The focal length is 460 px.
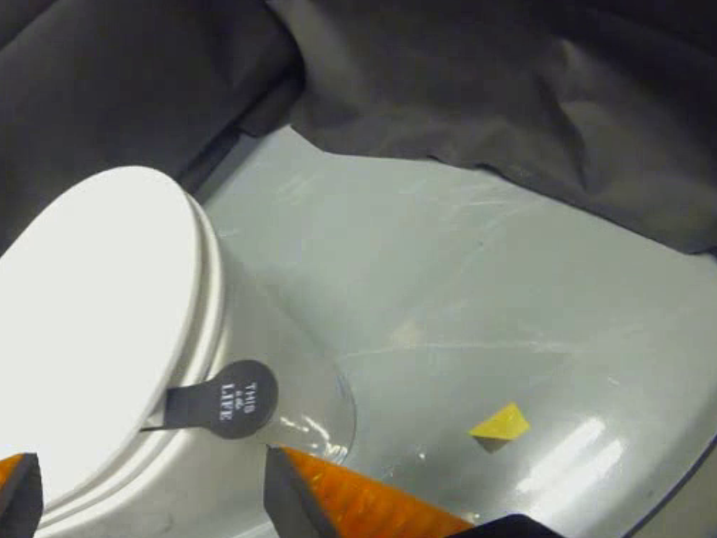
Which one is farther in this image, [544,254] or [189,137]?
[189,137]

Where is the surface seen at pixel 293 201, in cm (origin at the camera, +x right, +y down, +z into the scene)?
(-12.9, -15.7, 92.2)

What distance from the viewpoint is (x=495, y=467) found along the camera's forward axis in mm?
524

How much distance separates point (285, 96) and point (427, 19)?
1.710ft

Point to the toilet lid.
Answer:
[71,336]

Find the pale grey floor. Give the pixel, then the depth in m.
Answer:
(485,279), 0.699 m

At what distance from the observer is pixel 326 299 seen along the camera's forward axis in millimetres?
769

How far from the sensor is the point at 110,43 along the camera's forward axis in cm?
65.7

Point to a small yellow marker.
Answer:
(498, 427)

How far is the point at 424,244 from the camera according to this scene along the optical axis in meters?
0.771

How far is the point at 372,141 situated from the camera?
0.954m

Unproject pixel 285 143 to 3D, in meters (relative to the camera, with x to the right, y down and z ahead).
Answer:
(-0.158, -0.337, 1.038)

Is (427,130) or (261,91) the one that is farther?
(261,91)

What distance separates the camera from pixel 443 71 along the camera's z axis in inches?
29.78

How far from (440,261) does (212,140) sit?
0.602m

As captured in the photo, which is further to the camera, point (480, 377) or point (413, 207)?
point (413, 207)

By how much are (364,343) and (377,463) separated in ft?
0.692

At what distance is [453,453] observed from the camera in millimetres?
561

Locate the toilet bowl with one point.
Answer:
[157,514]

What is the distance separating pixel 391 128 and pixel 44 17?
28.12 inches

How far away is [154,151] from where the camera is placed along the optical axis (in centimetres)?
87.5
